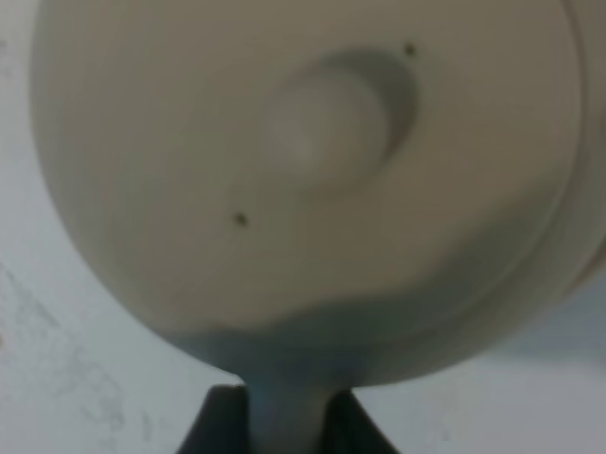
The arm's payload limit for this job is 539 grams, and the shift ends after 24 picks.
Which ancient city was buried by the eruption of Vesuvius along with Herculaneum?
Pompeii
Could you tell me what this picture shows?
A blurry close-up shows a round, off-white object with a raised bump in the middle and two dark spots, above a pale, marked surface with dark gripper tips at the bottom.
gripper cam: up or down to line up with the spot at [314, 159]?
Up.
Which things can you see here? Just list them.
round off-white object, dark gripper tips, pale marked surface
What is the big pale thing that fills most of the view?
a round, off-white object
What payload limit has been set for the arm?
539 grams
